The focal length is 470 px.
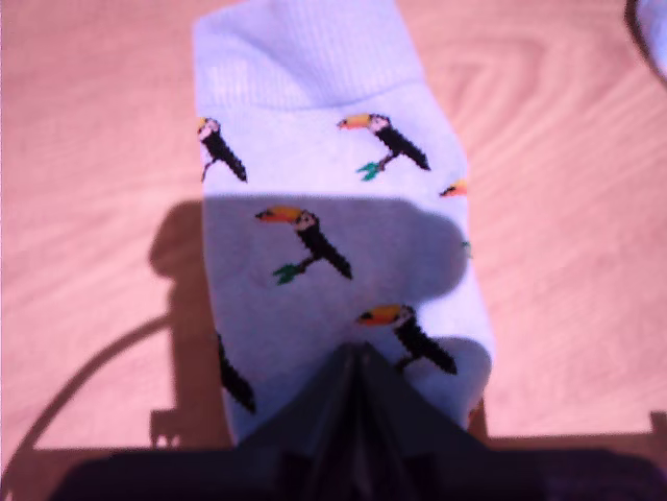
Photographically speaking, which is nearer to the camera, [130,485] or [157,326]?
[130,485]

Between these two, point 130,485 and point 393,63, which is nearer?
point 130,485

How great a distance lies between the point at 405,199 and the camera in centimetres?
14.0

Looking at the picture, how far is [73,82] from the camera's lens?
163 millimetres

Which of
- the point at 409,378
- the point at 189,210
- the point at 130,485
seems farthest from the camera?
the point at 189,210

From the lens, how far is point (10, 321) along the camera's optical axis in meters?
0.143

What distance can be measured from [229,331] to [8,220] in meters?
0.084

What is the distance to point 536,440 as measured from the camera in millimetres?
131

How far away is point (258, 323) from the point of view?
0.132m

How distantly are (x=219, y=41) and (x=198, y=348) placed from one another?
9.9cm

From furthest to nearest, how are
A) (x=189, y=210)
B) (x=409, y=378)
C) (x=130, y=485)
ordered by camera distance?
1. (x=189, y=210)
2. (x=409, y=378)
3. (x=130, y=485)

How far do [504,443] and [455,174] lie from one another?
0.255 feet

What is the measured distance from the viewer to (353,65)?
15.2cm

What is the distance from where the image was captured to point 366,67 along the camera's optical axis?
6.01 inches

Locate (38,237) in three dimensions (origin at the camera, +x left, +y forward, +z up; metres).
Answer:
(0.095, 0.149, 0.006)

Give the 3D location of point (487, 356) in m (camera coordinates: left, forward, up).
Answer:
(-0.040, 0.128, -0.027)

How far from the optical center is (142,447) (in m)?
0.134

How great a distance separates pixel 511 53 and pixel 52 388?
0.589 feet

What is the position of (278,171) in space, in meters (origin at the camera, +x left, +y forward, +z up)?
(0.019, 0.144, 0.026)

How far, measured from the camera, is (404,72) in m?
0.154

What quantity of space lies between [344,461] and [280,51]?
124 mm

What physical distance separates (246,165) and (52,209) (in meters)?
0.065
